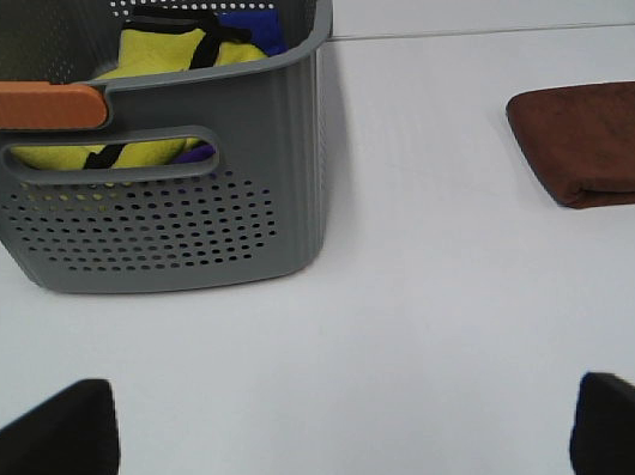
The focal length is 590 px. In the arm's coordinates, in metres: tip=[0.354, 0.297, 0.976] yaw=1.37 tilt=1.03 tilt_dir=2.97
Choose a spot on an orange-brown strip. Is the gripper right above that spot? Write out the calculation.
Orange-brown strip: at (35, 104)
Where the gripper would land: below the image
Error right in the image ~ -0.150 m
Error up in the image ~ 0.187 m
Image right, in the arm's axes = (cos(yaw), sin(yaw)) = (cos(1.37), sin(1.37)) = (0.199, 0.980)
Image up, in the arm's axes = (-sin(yaw), cos(yaw)) = (-0.980, 0.199)
Move = error right * image right + error up * image up = -0.150 * (0.199, 0.980) + 0.187 * (-0.980, 0.199) = (-0.213, -0.110) m
Goal = tip + move = (0.354, 0.297) + (-0.213, -0.110) = (0.141, 0.187) m
Distance to move = sqrt((-0.213)**2 + (-0.110)**2) = 0.240 m
Lined up (within 0.02 m)? 0.240 >= 0.02, so no
